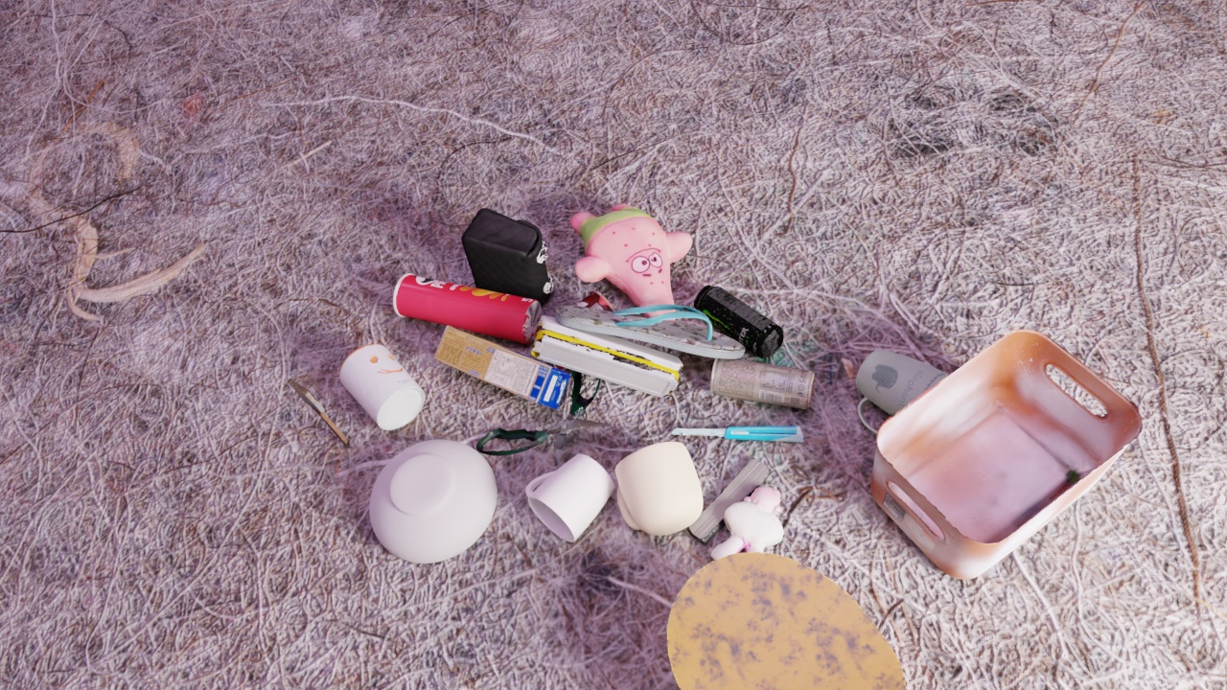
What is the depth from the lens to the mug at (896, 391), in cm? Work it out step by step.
Edges: (864, 426), (937, 368)
Real size across the line of sight ~ 12.3 cm
Apparent size = sqrt((937 - 864)**2 + (426 - 368)**2) = 93 px
Focal length ~ 880 px
Distance from the camera = focal length * real size / apparent size = 880 * 12.3 / 93 = 116.4 cm
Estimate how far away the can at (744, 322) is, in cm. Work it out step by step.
Edges: (697, 294), (779, 348)
Real size across the line of sight ~ 14.1 cm
Apparent size = sqrt((779 - 697)**2 + (348 - 294)**2) = 98 px
Distance from the camera = focal length * real size / apparent size = 880 * 14.1 / 98 = 126.6 cm
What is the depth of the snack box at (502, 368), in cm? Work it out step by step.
Edges: (439, 342), (565, 392)
Real size across the line of sight ~ 19.4 cm
Apparent size = sqrt((565 - 439)**2 + (392 - 342)**2) = 136 px
Distance from the camera = focal length * real size / apparent size = 880 * 19.4 / 136 = 125.5 cm
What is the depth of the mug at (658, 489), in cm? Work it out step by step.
Edges: (658, 442), (658, 536)
Real size across the line of sight ~ 11.9 cm
Apparent size = 536 - 442 = 94 px
Distance from the camera = focal length * real size / apparent size = 880 * 11.9 / 94 = 111.4 cm
